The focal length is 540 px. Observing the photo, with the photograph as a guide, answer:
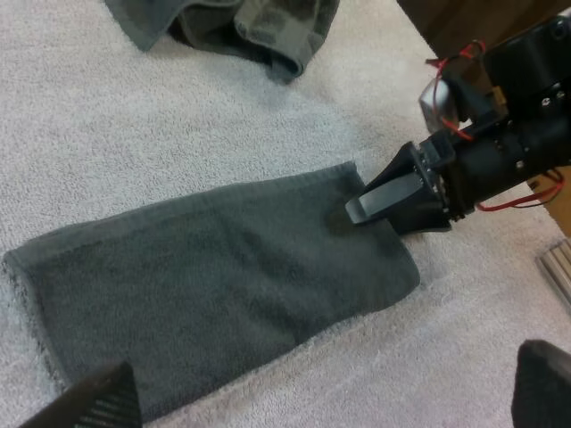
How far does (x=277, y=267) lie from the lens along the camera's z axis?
0.414 m

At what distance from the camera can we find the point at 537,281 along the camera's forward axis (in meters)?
0.575

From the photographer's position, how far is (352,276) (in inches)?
17.61

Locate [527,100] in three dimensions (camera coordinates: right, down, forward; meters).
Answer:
(0.166, -0.089, 0.395)

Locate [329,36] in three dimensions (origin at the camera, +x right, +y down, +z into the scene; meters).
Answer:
(0.035, -0.203, 0.590)

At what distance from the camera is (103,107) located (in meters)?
0.423

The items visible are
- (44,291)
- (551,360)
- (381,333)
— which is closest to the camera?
(551,360)

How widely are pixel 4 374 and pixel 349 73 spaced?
16.86 inches

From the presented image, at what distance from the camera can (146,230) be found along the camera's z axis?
37.5 centimetres

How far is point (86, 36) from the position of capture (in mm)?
457

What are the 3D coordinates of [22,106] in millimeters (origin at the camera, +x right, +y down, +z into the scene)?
(-197, -84, 394)

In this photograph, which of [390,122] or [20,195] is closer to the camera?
[20,195]

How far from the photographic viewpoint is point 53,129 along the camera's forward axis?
39.6 centimetres

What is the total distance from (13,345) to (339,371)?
0.708ft

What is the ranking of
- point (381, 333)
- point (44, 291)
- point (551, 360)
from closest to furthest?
point (551, 360)
point (44, 291)
point (381, 333)

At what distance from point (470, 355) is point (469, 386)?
0.094ft

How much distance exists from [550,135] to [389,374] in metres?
0.214

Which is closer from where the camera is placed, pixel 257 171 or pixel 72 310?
pixel 72 310

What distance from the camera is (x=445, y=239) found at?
1.743 ft

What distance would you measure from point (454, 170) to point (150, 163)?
8.95 inches

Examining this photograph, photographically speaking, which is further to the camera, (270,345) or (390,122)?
(390,122)

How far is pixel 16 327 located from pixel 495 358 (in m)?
0.386

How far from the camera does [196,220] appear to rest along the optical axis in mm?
398
